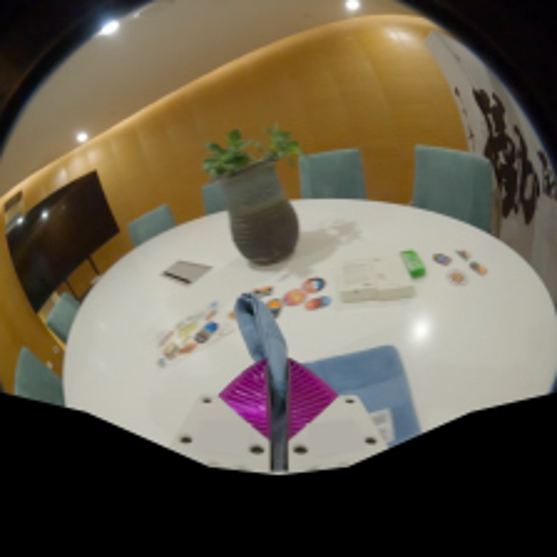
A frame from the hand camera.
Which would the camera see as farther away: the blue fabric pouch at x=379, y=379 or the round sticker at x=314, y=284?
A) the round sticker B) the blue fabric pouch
A
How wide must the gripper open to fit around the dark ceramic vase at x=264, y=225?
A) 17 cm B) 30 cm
A
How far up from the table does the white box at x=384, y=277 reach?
3 cm
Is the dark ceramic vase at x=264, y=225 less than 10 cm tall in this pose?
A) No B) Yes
A
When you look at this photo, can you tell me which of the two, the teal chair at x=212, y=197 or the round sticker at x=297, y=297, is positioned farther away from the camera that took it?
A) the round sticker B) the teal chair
B
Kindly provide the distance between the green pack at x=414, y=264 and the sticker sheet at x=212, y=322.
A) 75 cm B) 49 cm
B
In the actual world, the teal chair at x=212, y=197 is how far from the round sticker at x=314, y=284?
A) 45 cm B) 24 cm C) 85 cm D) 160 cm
D
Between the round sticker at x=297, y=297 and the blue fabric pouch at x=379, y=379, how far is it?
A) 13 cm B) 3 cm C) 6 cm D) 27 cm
D
